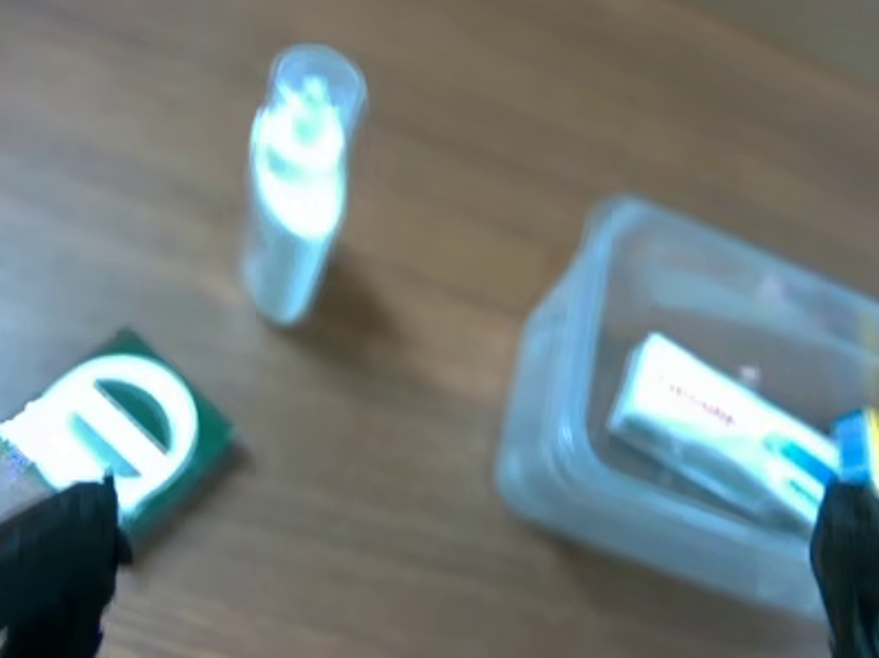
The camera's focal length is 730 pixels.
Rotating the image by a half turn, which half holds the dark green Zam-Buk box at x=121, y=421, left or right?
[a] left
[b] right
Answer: b
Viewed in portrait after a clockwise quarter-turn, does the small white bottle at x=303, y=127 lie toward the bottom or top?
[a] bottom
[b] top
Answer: b
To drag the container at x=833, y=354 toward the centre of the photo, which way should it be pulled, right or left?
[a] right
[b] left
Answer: b
